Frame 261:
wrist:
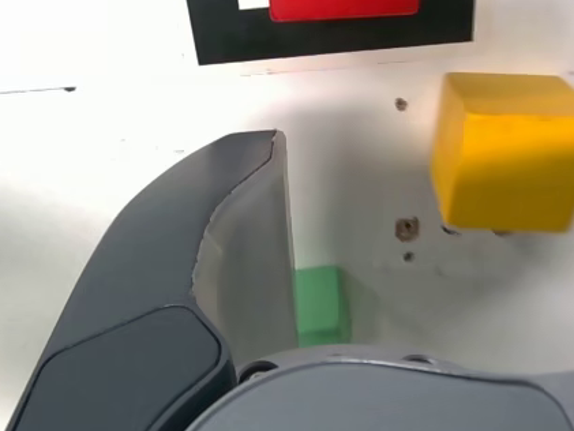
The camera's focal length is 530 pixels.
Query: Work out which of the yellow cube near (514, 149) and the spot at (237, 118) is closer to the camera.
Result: the yellow cube near (514, 149)
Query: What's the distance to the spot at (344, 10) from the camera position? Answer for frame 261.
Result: roughly 140 mm
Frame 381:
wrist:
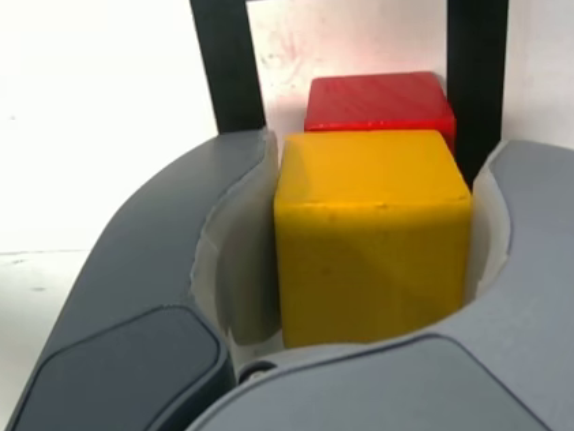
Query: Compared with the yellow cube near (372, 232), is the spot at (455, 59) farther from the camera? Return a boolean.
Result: true
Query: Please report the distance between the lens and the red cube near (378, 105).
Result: roughly 150 mm
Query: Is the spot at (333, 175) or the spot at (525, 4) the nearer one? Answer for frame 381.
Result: the spot at (333, 175)
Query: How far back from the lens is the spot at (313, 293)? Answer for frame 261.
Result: roughly 227 mm
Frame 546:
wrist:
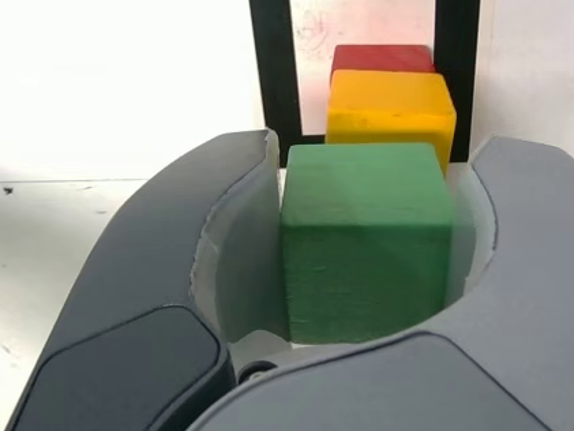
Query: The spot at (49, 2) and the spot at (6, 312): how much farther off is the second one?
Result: roughly 123 mm
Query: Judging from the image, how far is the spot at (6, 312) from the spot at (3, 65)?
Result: roughly 181 mm
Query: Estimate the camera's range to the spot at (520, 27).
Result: roughly 220 mm
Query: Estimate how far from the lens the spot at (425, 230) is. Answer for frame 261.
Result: roughly 223 mm
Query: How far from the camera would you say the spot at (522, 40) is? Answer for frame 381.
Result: roughly 162 mm
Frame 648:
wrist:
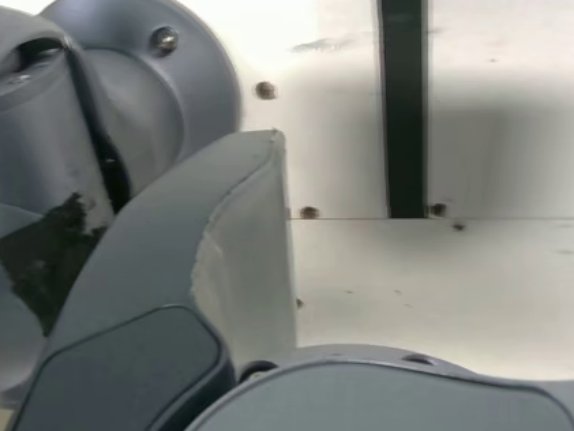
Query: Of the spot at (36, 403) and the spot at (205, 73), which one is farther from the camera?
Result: the spot at (205, 73)
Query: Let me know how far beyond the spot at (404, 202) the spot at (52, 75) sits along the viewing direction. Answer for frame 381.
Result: roughly 75 mm
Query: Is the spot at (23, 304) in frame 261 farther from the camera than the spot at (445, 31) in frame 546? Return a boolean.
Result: true
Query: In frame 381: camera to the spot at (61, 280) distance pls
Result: roughly 237 mm
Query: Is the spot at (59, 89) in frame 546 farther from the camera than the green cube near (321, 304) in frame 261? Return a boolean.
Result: true
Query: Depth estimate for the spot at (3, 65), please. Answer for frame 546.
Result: roughly 257 mm
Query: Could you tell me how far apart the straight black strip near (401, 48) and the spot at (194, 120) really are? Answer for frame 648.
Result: roughly 95 mm
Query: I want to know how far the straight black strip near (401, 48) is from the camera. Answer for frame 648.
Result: roughly 221 mm
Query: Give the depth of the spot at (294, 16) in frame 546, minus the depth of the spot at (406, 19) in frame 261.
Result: 50 mm
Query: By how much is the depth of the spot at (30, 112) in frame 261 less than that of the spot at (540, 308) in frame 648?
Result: 86 mm
